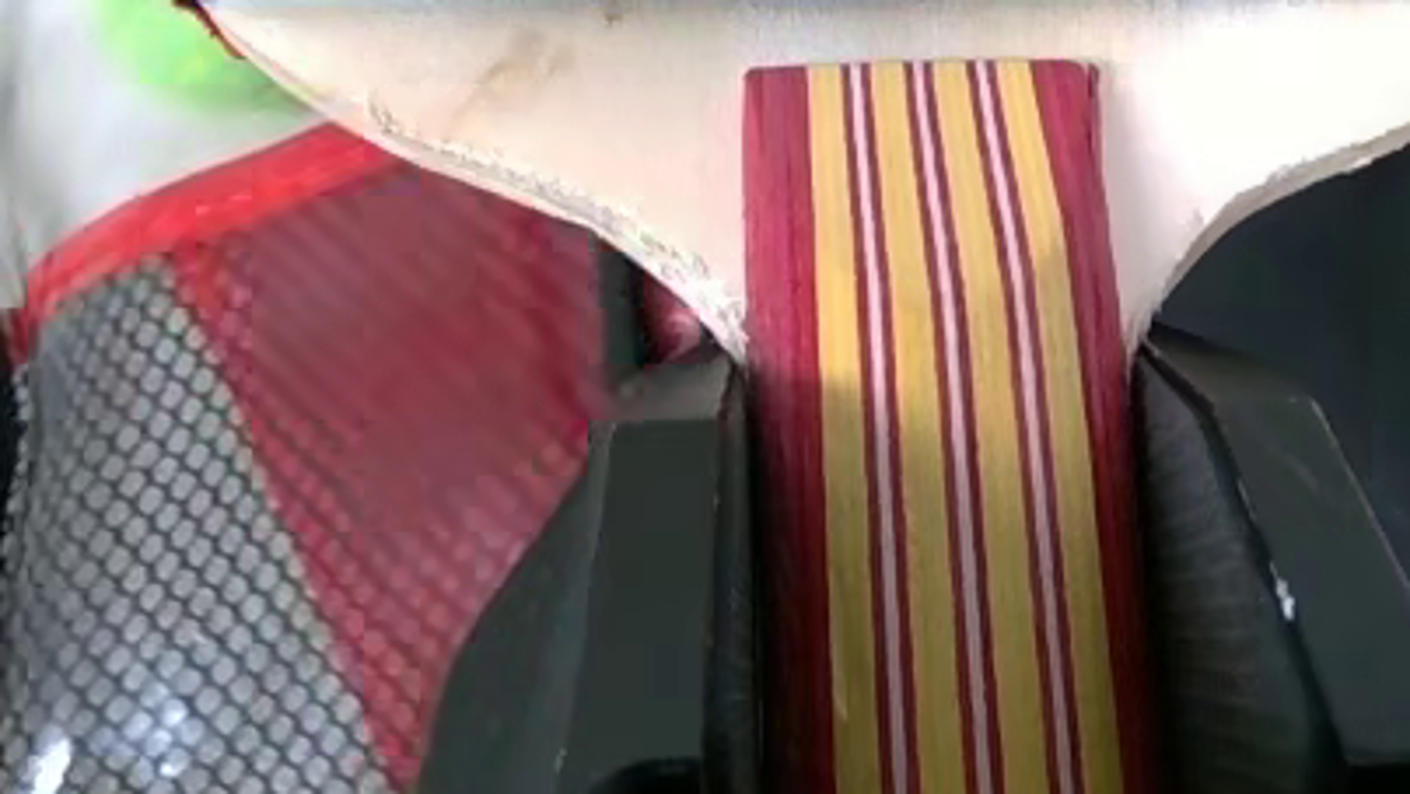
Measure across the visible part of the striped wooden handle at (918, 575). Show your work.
Actual span ≈ 2.2 cm
Endpoints: (769, 582), (1139, 565)
Apparent span = √((1139 − 769)² + (582 − 565)²) = 370 px
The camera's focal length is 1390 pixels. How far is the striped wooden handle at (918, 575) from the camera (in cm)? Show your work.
Depth = focal length × actual span / apparent span = 1390 × 2.2 / 370 = 8.3 cm
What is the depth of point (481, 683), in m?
0.066
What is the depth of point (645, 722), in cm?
6.1
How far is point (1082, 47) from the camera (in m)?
0.101
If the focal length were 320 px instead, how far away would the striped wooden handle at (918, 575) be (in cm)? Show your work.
Depth = focal length × actual span / apparent span = 320 × 2.2 / 370 = 1.9 cm
